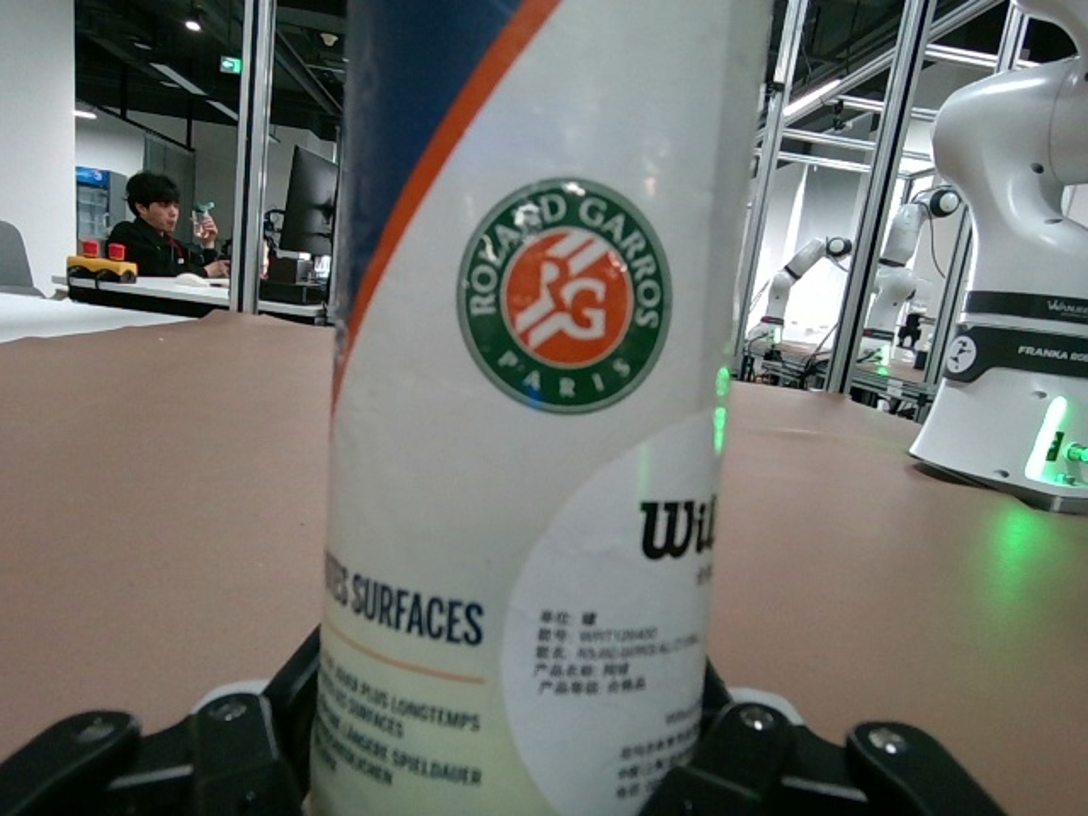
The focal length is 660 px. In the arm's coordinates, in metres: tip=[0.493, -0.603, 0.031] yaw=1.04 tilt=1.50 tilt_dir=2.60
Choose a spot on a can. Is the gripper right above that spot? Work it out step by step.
Can: pixel (546, 170)
Spot straight below the gripper: (492, 790)
Gap right in the image ≈ -0.002 m
Gap up in the image ≈ -0.063 m (measured parallel to the ground, though from here the point appears above the landing spot)
Image right, in the arm's axes = (cos(yaw), sin(yaw)) = (cos(1.04), sin(1.04)) = (0.506, 0.862)
Image up, in the arm's axes = (-sin(yaw), cos(yaw)) = (-0.862, 0.506)
Move = gap right * image right + gap up * image up = -0.002 * (0.506, 0.862) + (-0.063) * (-0.862, 0.506) = (0.053, -0.034) m
Target = tip + move = (0.493, -0.603) + (0.053, -0.034) = (0.546, -0.637) m
Length of the move = sqrt(0.053^2 + (-0.034)^2) = 0.063 m
Lined up (within 0.02 m)? 0.063 >= 0.02, so no
